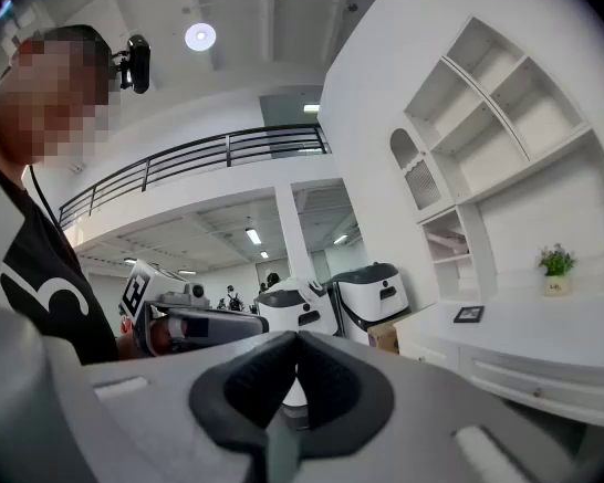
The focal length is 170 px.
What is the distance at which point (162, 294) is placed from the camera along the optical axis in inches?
6.03

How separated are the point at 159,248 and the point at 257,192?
10.444 feet

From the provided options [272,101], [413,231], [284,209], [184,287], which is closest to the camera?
[184,287]

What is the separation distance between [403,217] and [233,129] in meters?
3.25

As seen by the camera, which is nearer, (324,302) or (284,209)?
(324,302)

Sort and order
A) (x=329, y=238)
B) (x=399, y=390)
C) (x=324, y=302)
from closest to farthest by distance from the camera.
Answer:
(x=399, y=390), (x=324, y=302), (x=329, y=238)

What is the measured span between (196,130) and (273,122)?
5.306ft

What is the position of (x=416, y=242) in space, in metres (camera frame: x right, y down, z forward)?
(0.983, 0.002, 1.282)

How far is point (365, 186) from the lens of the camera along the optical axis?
1.89m

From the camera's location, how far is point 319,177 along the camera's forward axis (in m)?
2.38

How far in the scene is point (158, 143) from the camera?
2.44 metres

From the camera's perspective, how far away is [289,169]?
234.9 cm

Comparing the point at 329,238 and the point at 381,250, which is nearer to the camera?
the point at 381,250

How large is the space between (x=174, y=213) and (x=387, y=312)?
289.6 cm

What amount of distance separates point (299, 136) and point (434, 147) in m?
2.72

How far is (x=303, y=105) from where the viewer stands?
3.35m

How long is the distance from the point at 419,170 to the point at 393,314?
3.445ft

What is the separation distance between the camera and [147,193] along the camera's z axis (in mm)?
1969

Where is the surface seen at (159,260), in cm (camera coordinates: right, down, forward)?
(-417.3, 51.8, 397.9)

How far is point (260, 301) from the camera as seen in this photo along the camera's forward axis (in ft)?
3.89

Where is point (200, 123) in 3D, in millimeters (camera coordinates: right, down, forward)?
(-2045, -2455, 2705)

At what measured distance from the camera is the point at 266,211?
329.3cm

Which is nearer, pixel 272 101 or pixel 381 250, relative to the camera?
pixel 381 250
